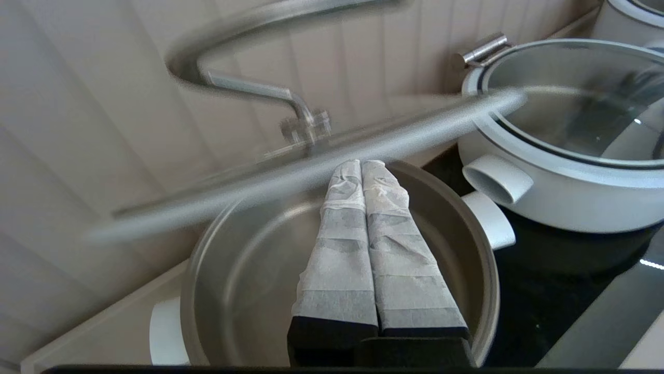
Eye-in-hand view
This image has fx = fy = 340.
Prompt: If a ripple spread out evenly in all directions from the camera, which object would it pass second, the lid or the handle?
Response: the lid

Prompt: To hide the lid, which half of the photo should you cover, the left or right?
Response: right

Prompt: If the handle and the lid were lined up directly in front of the lens without changing how far each is from it, which would stay fully visible, the lid or the handle?
Response: the handle

Prompt: If I poke the lid on its right side, will it slide toward the centre of the photo?
Response: yes

Prompt: To drag the handle toward the centre of the photo, which way should it be pulled, left or right?
Response: left

